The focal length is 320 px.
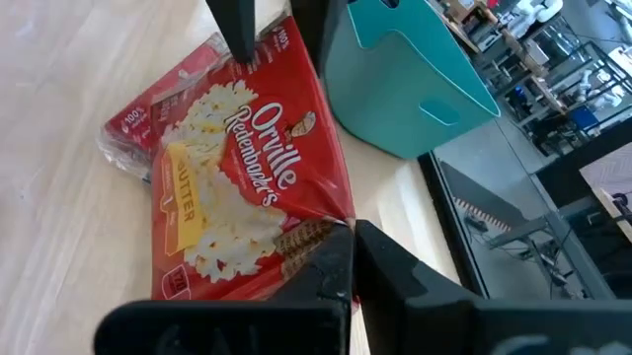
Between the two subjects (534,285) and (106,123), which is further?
(534,285)

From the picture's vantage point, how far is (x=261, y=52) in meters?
0.161

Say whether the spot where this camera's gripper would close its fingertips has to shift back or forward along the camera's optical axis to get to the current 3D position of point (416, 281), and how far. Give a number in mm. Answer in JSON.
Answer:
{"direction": "back", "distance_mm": 45}

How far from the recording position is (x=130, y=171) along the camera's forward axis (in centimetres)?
18.9

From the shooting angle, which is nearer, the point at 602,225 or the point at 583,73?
the point at 602,225

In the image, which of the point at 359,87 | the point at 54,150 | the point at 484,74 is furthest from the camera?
the point at 484,74

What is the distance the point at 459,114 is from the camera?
0.344 meters

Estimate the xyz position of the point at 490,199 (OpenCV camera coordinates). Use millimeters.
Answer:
(1669, 200, 3068)

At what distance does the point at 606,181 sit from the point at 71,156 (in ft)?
13.058

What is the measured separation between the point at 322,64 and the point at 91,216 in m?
0.156

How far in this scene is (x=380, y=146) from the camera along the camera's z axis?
38.9 centimetres

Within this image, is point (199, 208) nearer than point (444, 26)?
Yes

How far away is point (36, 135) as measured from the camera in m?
0.169

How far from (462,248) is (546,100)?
17.876ft

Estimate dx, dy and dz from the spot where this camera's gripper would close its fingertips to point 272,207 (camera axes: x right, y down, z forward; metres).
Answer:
(-0.028, -0.007, 0.016)

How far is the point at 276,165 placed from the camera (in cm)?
13.2

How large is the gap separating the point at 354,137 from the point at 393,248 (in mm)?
304

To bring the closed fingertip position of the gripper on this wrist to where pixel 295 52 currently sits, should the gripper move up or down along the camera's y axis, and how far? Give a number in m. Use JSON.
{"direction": "up", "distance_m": 0.078}

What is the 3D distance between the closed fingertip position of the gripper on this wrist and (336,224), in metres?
0.005

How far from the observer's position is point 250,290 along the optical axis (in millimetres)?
119

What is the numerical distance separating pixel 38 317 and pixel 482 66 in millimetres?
3918

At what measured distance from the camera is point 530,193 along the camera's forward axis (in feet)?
13.264

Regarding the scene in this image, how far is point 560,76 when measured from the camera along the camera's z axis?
4485 mm

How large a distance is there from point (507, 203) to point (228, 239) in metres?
3.777

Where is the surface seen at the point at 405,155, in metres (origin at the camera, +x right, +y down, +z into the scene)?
(0.113, -0.030, 0.410)

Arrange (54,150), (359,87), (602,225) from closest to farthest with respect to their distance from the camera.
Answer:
(54,150)
(359,87)
(602,225)

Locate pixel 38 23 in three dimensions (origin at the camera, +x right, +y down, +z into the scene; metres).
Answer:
(-0.181, -0.101, 0.204)
